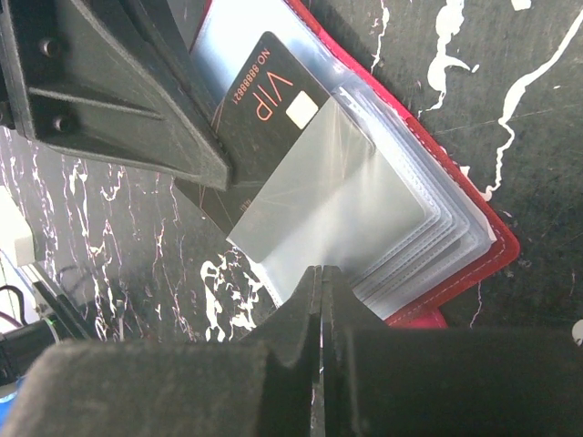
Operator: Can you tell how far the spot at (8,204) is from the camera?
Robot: Looking through the camera, the spot at (8,204) is about 23.1 in away.
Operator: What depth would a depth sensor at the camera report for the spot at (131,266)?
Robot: Along the camera's viewing axis, the spot at (131,266) is 13.5 in out.
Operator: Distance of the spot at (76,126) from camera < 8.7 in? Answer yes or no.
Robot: yes
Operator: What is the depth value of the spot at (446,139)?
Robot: The camera sees the spot at (446,139) at a depth of 5.0 in.
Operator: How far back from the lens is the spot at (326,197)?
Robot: From the viewpoint of this photo, the spot at (326,197) is 5.6 in away.
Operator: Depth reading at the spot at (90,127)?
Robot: The distance between the lens and the spot at (90,127) is 6.8 in.
